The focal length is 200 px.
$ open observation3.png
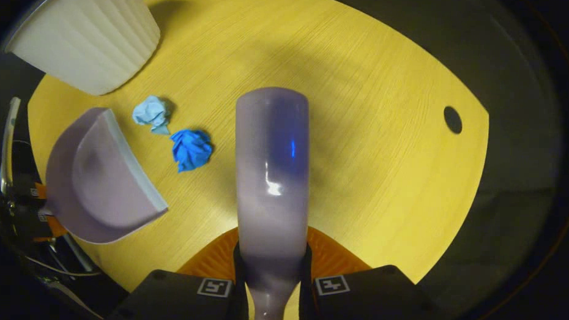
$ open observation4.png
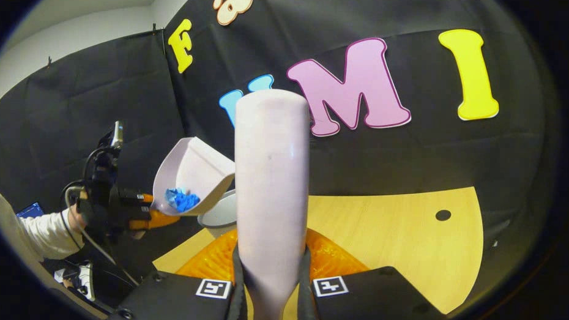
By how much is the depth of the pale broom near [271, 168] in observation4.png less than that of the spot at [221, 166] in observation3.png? 4.4 inches.
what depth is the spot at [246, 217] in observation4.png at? 3.5 inches.
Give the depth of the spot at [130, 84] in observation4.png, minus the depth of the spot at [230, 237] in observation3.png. 25.8 inches.
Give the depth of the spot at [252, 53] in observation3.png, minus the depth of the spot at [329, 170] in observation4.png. -18.2 inches.
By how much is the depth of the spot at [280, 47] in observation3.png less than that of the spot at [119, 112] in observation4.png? 20.7 inches.
